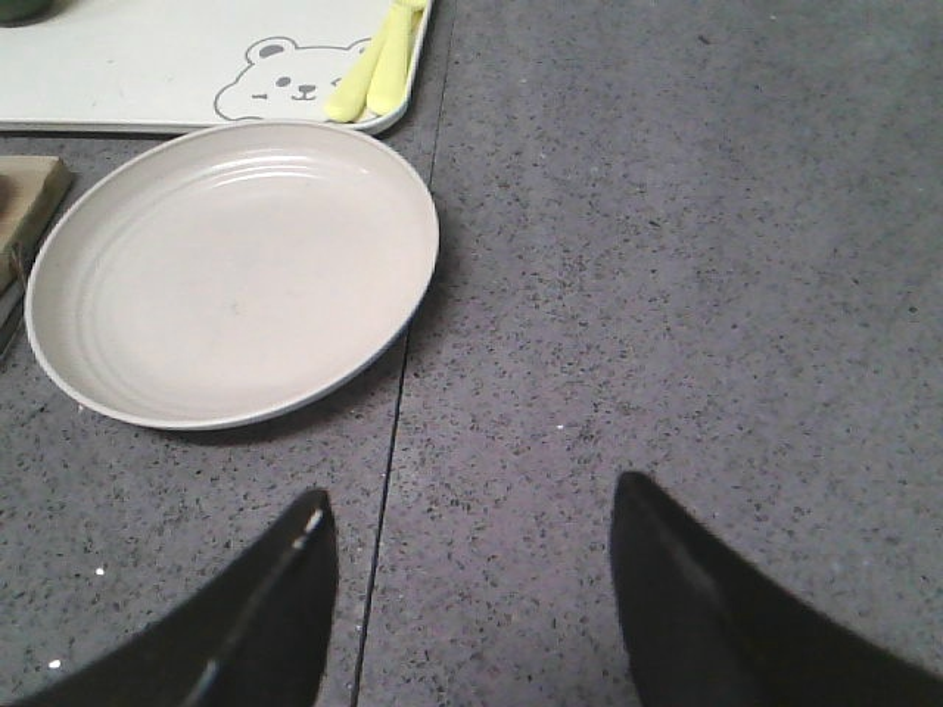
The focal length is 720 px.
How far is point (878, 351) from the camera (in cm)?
31.4
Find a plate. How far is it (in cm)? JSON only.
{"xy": [227, 279], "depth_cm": 37.4}
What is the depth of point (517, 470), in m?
0.294
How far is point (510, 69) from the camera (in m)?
0.467
